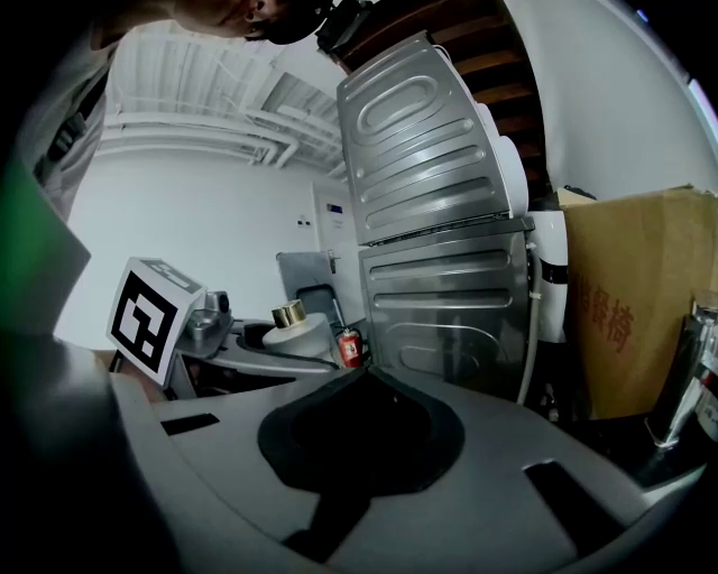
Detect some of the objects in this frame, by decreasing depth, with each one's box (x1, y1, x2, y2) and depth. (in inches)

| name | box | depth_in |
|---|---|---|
| red fire extinguisher | [338, 328, 362, 368] | 36.3 |
| silver metal appliance | [338, 34, 533, 400] | 15.3 |
| white bottle with gold cap | [263, 300, 334, 362] | 5.1 |

